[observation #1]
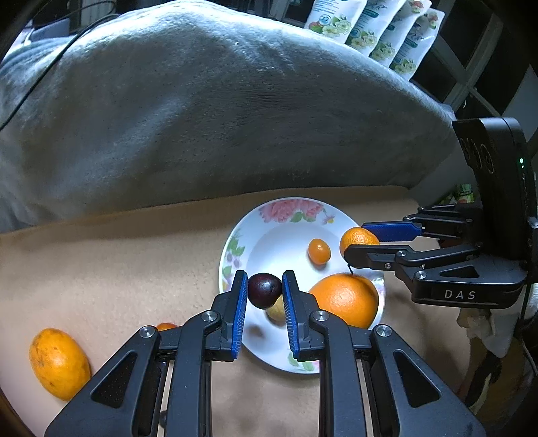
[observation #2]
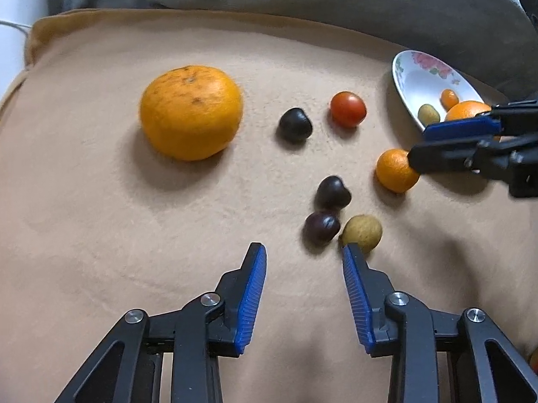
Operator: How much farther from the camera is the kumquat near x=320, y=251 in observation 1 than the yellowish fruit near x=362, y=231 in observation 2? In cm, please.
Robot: 5.9 cm
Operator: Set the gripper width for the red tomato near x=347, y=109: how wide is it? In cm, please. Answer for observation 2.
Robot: 2.8 cm
